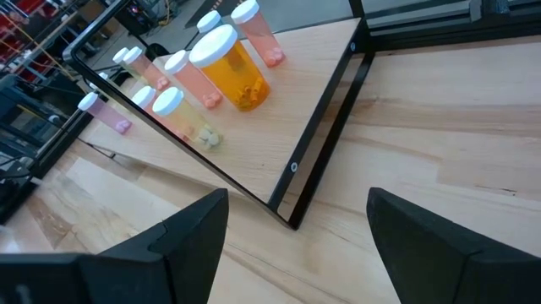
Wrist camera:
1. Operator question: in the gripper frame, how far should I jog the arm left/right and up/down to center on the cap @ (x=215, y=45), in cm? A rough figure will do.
left by 5cm and up by 6cm
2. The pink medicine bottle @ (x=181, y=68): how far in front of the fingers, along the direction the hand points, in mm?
149mm
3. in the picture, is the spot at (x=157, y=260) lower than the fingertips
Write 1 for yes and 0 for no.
1
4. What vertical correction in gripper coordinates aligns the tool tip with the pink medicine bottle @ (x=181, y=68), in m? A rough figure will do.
up by 0.04m
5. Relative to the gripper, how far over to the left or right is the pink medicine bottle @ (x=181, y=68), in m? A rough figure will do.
left by 0.09m
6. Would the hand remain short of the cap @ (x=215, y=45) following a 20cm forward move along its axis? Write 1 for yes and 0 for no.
0
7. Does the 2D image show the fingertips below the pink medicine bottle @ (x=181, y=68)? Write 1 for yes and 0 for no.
1
